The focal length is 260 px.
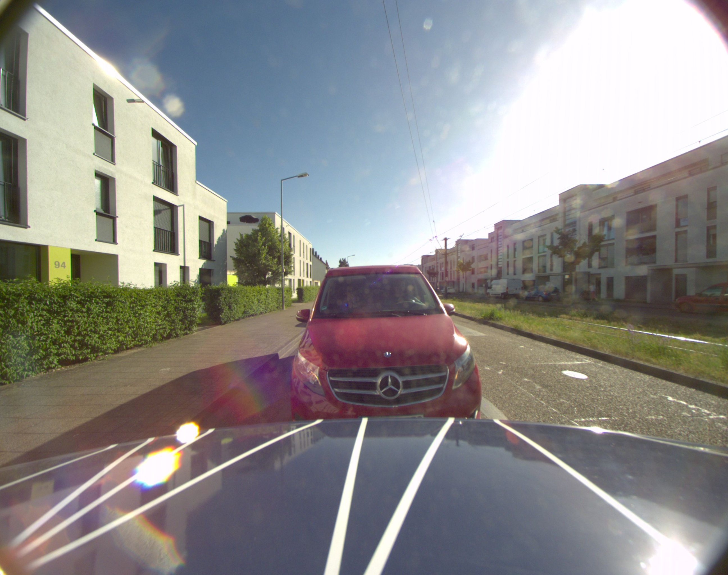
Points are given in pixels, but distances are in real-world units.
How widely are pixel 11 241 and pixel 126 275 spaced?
3192 mm

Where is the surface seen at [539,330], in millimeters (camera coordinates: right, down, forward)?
(5176, 1196, 7580)

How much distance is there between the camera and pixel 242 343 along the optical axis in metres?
7.31

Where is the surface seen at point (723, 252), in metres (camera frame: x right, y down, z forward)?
(25.21, -2.66, 18.00)

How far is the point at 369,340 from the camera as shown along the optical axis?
258 centimetres

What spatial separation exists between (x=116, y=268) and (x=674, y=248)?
36.2 metres

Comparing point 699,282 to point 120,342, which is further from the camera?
point 699,282

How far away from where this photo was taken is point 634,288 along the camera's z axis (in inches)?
944

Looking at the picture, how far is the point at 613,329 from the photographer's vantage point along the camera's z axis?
9438 millimetres

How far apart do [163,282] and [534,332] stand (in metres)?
14.5

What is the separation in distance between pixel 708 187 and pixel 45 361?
3482cm

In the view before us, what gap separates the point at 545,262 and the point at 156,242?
137ft

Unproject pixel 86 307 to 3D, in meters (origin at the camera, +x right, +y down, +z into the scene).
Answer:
(-5.23, 0.32, 4.80)

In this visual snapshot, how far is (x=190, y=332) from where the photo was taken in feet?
25.3

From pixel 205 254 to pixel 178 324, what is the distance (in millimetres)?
9221

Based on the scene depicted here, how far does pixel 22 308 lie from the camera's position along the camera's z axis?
12.8ft

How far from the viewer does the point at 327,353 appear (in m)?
2.43

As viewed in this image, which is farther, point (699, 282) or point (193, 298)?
point (699, 282)

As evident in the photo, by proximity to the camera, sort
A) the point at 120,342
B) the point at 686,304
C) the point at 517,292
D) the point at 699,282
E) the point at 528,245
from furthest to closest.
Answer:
the point at 528,245, the point at 517,292, the point at 699,282, the point at 686,304, the point at 120,342

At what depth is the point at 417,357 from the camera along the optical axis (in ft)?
7.56

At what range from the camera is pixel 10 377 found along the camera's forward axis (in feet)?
12.5

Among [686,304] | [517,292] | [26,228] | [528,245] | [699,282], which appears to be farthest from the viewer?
[528,245]

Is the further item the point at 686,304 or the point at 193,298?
the point at 686,304
